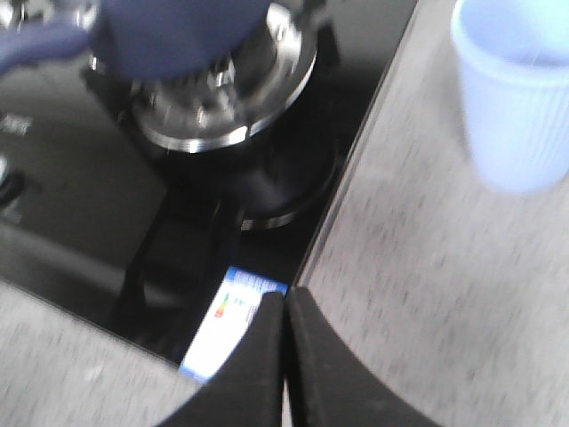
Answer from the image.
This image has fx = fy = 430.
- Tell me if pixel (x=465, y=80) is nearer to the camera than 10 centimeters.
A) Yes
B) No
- B) No
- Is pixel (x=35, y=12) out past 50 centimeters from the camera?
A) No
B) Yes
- B) Yes
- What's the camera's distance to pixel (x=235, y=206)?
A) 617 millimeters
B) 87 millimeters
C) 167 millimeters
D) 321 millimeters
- D) 321 millimeters
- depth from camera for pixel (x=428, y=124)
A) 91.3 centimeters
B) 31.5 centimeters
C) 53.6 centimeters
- B) 31.5 centimeters
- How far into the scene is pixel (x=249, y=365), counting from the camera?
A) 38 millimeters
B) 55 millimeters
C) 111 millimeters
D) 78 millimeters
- D) 78 millimeters
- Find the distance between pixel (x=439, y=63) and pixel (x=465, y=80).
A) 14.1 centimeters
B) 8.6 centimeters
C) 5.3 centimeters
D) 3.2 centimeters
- A) 14.1 centimeters
